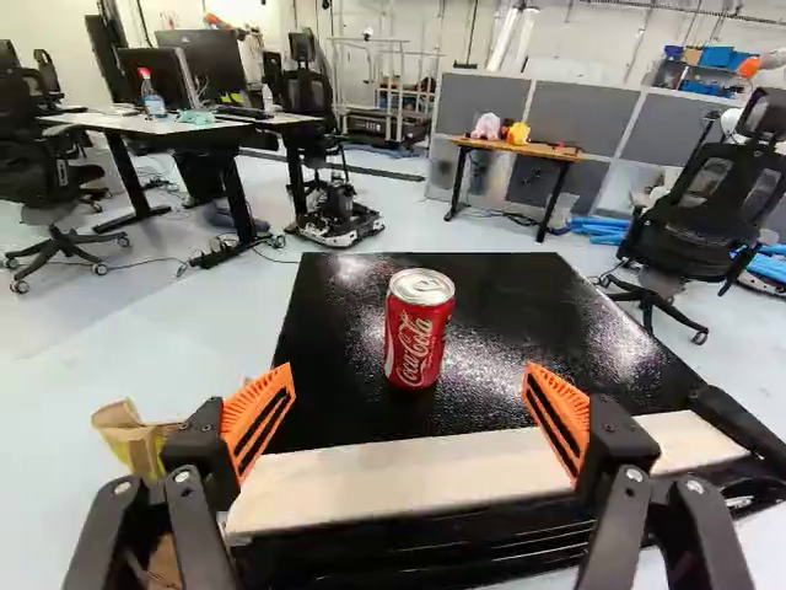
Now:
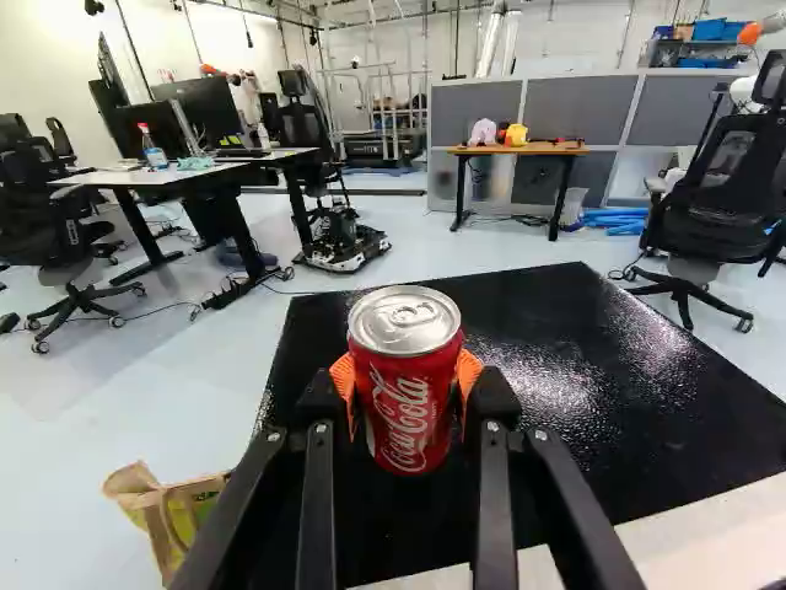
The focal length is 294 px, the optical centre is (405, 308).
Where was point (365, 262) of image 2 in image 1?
[357, 240]
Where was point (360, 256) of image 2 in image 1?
[353, 233]
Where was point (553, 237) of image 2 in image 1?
[540, 239]
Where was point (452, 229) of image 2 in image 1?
[446, 218]
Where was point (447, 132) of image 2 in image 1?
[452, 120]
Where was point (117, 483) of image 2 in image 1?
[104, 417]
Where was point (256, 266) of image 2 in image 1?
[247, 230]
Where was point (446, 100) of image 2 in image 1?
[455, 88]
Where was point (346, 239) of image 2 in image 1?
[342, 215]
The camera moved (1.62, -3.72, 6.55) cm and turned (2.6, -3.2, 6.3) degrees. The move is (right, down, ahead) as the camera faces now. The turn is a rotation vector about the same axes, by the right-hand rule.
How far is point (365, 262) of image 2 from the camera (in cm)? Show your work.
Match in image 1: (357, 240)
Lens distortion: small
With the camera's turn undone = (357, 240) rotated by (-2.6, 3.2, -6.3) degrees = (368, 259)
Disparity in x = 368 - 365 = 3 px, too small to triangulate
Depth by eye ≈ 231.5 cm
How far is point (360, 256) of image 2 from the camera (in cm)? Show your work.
Match in image 1: (353, 233)
Lens distortion: small
With the camera's turn undone = (353, 233) rotated by (-2.6, 3.2, -6.3) degrees = (363, 253)
Disparity in x = 363 - 360 = 3 px, too small to triangulate
Depth by eye ≈ 215.9 cm
